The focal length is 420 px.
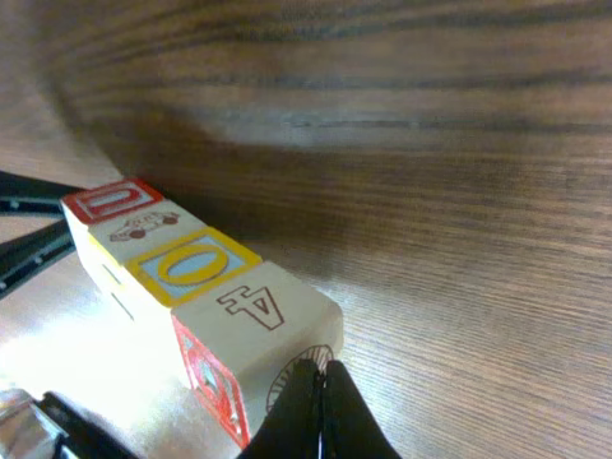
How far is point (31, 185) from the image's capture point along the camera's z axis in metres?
0.16

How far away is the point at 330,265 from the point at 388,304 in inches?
0.83

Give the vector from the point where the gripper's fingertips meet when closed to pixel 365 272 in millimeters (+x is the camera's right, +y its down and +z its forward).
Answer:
(15, -22, 26)

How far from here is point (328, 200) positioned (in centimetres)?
11.8

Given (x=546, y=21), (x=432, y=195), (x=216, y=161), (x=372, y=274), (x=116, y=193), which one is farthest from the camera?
(x=116, y=193)

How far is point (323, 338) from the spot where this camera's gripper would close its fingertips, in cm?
0.9

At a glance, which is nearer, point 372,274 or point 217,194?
point 372,274

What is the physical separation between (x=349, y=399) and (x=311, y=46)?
0.08 m

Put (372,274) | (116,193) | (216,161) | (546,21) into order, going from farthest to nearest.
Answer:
(116,193)
(216,161)
(372,274)
(546,21)

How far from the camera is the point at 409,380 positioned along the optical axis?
5.08 inches

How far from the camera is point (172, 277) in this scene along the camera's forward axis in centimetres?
11.4

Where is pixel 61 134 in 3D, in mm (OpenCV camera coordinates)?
(-118, -46, 202)

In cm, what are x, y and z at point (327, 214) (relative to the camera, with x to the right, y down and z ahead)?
(0.6, -0.4, 12.1)

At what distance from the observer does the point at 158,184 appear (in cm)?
16.9

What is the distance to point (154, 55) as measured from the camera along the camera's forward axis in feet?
0.45

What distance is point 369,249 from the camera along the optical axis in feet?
0.38

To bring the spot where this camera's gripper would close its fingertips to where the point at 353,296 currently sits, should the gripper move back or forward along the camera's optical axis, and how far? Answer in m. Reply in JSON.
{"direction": "forward", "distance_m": 0.033}

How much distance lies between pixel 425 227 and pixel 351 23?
51 mm

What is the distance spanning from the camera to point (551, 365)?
9.8 cm

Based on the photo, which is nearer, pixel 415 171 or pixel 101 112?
pixel 415 171

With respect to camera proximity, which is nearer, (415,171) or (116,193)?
(415,171)

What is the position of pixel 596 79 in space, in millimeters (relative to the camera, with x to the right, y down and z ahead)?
(51, -26, 70)

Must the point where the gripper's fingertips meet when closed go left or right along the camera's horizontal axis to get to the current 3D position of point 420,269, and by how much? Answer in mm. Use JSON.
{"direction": "right", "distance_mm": 28}

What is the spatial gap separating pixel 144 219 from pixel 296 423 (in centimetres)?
10.1

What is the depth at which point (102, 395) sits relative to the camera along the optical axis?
0.37 meters

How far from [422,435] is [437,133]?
101 mm

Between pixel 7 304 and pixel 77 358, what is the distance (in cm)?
14.5
